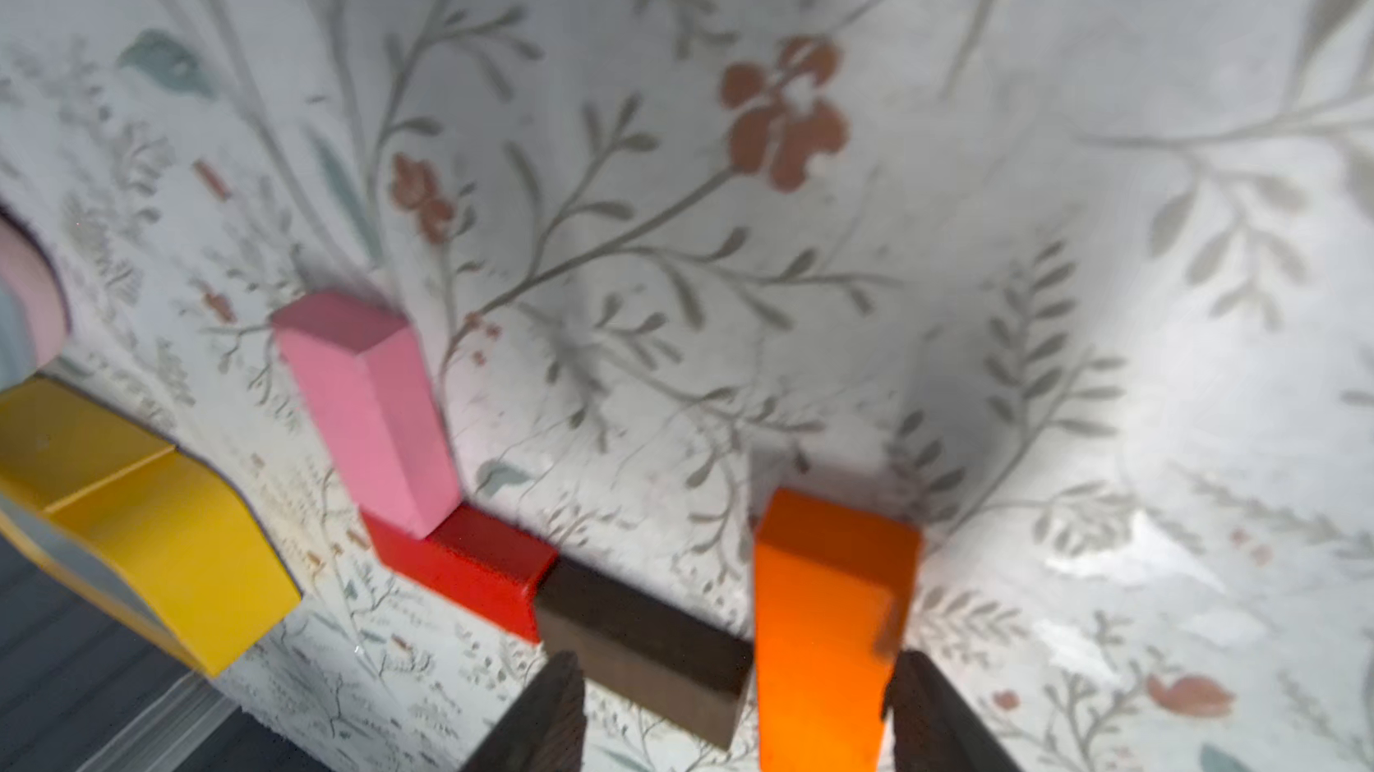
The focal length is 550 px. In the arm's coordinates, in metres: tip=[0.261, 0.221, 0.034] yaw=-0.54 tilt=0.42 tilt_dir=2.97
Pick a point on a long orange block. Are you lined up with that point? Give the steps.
Long orange block: at (835, 558)
Going straight down, the gripper lands at: (783, 595)
Error right in the picture ≈ 0.008 m
Error up in the picture ≈ 0.012 m
Picture right, in the arm's axes = (cos(yaw), sin(yaw)) = (cos(-0.54), sin(-0.54)) = (0.858, -0.514)
Picture up, in the arm's axes = (-sin(yaw), cos(yaw)) = (0.514, 0.858)
Move = error right × picture right + error up × picture up = 0.008 × (0.858, -0.514) + 0.012 × (0.514, 0.858) = (0.013, 0.006) m
Goal = tip + move = (0.261, 0.221) + (0.013, 0.006) = (0.274, 0.227) m
Distance to move = √(0.013² + 0.006²) = 0.014 m
Lined up (within 0.02 m)? 0.014 < 0.02, so yes
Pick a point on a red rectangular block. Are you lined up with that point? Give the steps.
Red rectangular block: at (479, 561)
Going straight down, the gripper lands at: (783, 595)
Error right in the picture ≈ -0.087 m
Error up in the picture ≈ -0.035 m, after correcting for the viewing angle (in raw pixels, the point is above the landing spot)
Picture right, in the arm's axes = (cos(yaw), sin(yaw)) = (cos(-0.54), sin(-0.54)) = (0.858, -0.514)
Picture up, in the arm's axes = (-sin(yaw), cos(yaw)) = (0.514, 0.858)
Move = error right × picture right + error up × picture up = -0.087 × (0.858, -0.514) + (-0.035) × (0.514, 0.858) = (-0.093, 0.015) m
Goal = tip + move = (0.261, 0.221) + (-0.093, 0.015) = (0.168, 0.236) m
Distance to move = √((-0.093)² + 0.015²) = 0.094 m
Lined up (within 0.02 m)? 0.094 ≥ 0.02, so no
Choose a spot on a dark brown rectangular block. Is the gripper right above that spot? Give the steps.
Dark brown rectangular block: at (654, 653)
Going straight down, the gripper lands at: (783, 595)
Error right in the picture ≈ -0.033 m
Error up in the picture ≈ -0.043 m
Picture right, in the arm's axes = (cos(yaw), sin(yaw)) = (cos(-0.54), sin(-0.54)) = (0.858, -0.514)
Picture up, in the arm's axes = (-sin(yaw), cos(yaw)) = (0.514, 0.858)
Move = error right × picture right + error up × picture up = -0.033 × (0.858, -0.514) + (-0.043) × (0.514, 0.858) = (-0.050, -0.020) m
Goal = tip + move = (0.261, 0.221) + (-0.050, -0.020) = (0.211, 0.201) m
Distance to move = √((-0.050)² + (-0.020)²) = 0.054 m
Lined up (within 0.02 m)? 0.054 ≥ 0.02, so no
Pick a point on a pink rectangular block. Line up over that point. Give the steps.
Pink rectangular block: at (353, 352)
Going straight down, the gripper lands at: (783, 595)
Error right in the picture ≈ -0.099 m
Error up in the picture ≈ 0.028 m
Picture right, in the arm's axes = (cos(yaw), sin(yaw)) = (cos(-0.54), sin(-0.54)) = (0.858, -0.514)
Picture up, in the arm's axes = (-sin(yaw), cos(yaw)) = (0.514, 0.858)
Move = error right × picture right + error up × picture up = -0.099 × (0.858, -0.514) + 0.028 × (0.514, 0.858) = (-0.071, 0.075) m
Goal = tip + move = (0.261, 0.221) + (-0.071, 0.075) = (0.190, 0.296) m
Distance to move = √((-0.071)² + 0.075²) = 0.103 m
Already lined up (within 0.02 m)? 0.103 ≥ 0.02, so no
